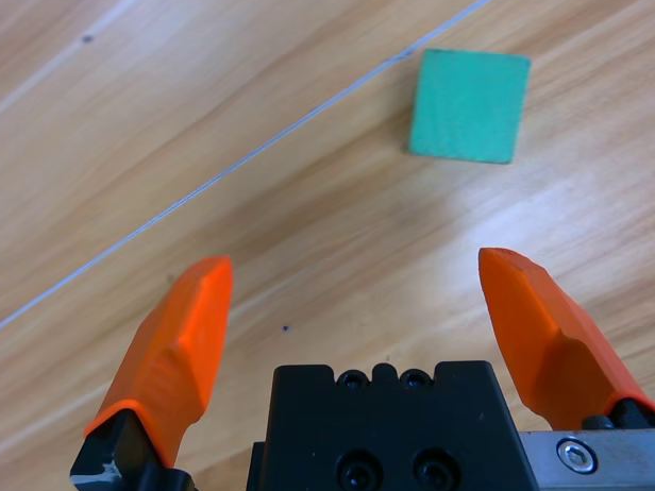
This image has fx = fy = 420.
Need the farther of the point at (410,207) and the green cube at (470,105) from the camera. The point at (410,207) is the more distant one.
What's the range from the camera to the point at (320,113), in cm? Looks like 20.8 centimetres.
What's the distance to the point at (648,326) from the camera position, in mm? Estimated at 205 millimetres.
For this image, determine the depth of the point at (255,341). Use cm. Close to 23.9 centimetres.
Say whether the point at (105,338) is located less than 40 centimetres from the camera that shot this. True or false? true
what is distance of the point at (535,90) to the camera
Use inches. The camera is 7.5 inches from the point at (535,90).
